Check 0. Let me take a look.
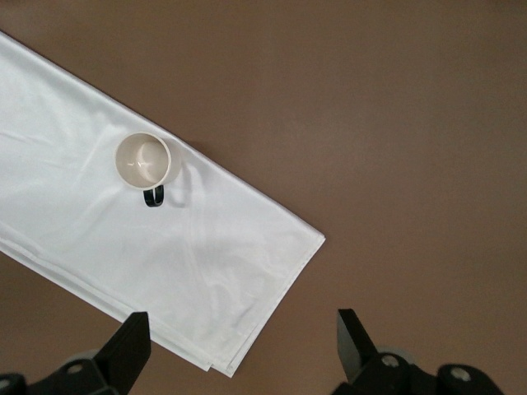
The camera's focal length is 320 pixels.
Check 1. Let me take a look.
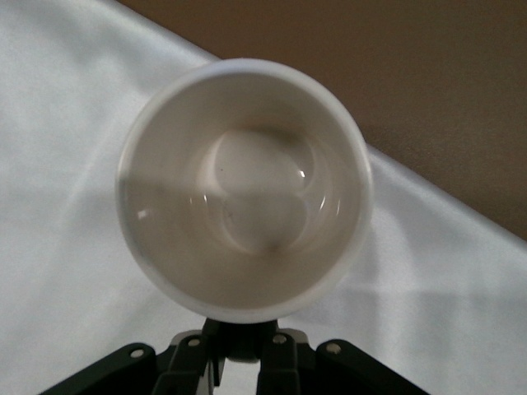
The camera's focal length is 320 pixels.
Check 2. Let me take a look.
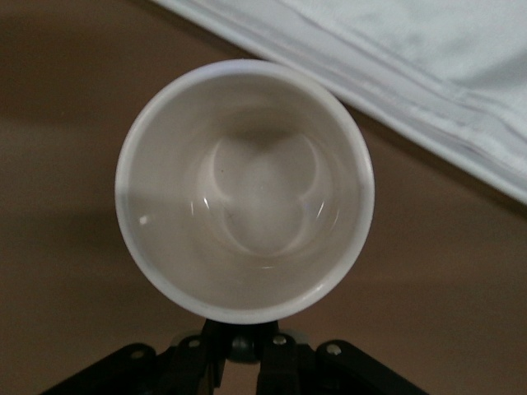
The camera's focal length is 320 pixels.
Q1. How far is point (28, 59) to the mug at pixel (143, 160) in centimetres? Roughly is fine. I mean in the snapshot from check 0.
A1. 27 cm.

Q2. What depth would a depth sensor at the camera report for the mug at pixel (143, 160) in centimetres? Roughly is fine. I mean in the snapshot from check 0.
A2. 60 cm.

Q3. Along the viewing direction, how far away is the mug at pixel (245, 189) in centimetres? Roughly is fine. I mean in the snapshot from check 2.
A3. 19 cm.

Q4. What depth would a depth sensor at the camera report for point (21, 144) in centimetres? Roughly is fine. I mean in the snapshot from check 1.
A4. 21 cm.

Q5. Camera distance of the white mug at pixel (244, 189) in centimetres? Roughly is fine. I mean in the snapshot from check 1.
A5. 19 cm.

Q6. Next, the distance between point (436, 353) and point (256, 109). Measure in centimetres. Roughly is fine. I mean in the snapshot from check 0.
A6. 59 cm.

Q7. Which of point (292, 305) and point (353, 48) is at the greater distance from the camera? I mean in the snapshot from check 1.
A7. Point (353, 48).

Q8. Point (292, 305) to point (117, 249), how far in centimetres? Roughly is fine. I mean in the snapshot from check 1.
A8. 14 cm.

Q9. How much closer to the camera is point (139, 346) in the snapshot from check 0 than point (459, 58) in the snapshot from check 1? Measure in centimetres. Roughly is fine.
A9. 6 cm.

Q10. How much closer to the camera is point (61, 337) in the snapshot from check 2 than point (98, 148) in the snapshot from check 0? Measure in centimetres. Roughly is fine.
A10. 34 cm.

